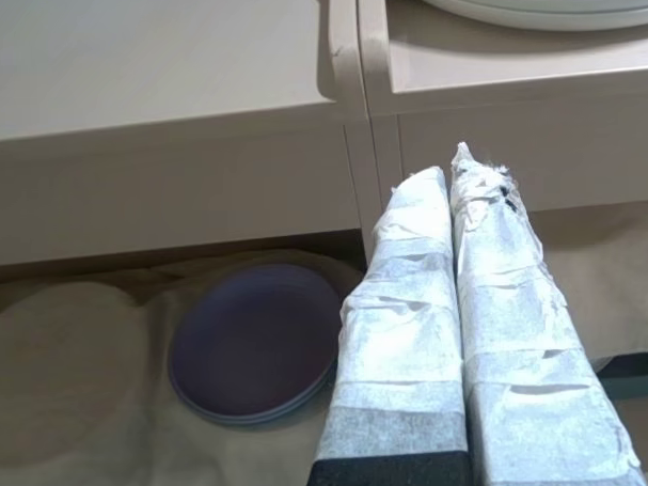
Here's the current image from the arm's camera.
Q: Pick the farther one: the surface at (x=310, y=370) or the surface at (x=644, y=279).
A: surface at (x=310, y=370)
Q: Depth of the surface at (x=331, y=9) from the viewer? Measure in cm. Digits only.
A: 37.7
Q: Compare the surface at (x=141, y=470) with the surface at (x=530, y=35): which one is closer to the camera?
A: surface at (x=530, y=35)
Q: Given 200 cm, is the surface at (x=147, y=343) nearer the camera than that?
A: yes
Q: Estimate the real-world distance between the surface at (x=147, y=343) and the surface at (x=310, y=370). Measure in cm. Digits only.
A: 20.5
Q: i need the depth for the surface at (x=256, y=245)
Measure in cm. Digits only.
A: 89.4
